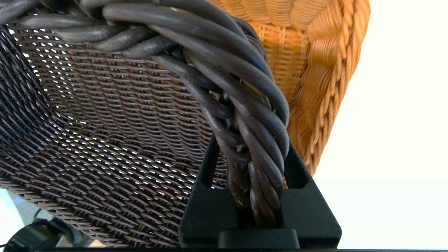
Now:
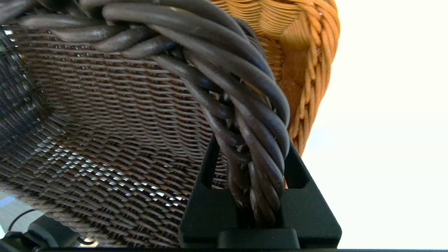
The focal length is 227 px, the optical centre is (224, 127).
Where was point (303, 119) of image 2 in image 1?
[332, 97]
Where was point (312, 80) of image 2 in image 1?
[342, 60]
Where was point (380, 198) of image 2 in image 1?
[400, 187]
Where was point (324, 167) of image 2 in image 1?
[344, 157]
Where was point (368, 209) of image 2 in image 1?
[387, 198]
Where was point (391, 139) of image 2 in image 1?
[410, 129]
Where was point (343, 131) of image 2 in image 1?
[363, 121]
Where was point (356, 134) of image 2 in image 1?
[376, 124]
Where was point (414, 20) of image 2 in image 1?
[434, 12]
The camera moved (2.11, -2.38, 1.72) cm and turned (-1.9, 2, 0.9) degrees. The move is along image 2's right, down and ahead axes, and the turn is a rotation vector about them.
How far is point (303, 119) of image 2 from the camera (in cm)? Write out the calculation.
Same point in image 1: (332, 97)
Lens distortion: small
With the camera's turn undone = (332, 97) rotated by (1.9, -2, -0.9) degrees = (322, 88)
Disparity in y = 88 - 119 = -31 px
Pixels from centre = 88 - 127 = -39 px
Depth = (focal length * move down - pixels from centre * move ahead) / disparity = (227 * (-2.38) - (-39) * 1.72) / (-31) = (-540.26 - (-67.08)) / (-31) = -473.18 / (-31) = 15.3 cm
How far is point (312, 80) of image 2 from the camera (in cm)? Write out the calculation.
Same point in image 1: (342, 60)
Lens distortion: small
With the camera's turn undone = (342, 60) rotated by (1.9, -2, -0.9) degrees = (332, 51)
Disparity in y = 51 - 80 = -29 px
Pixels from centre = 51 - 127 = -76 px
Depth = (focal length * move down - pixels from centre * move ahead) / disparity = (227 * (-2.38) - (-76) * 1.72) / (-29) = (-540.26 - (-130.72)) / (-29) = -409.54 / (-29) = 14.1 cm
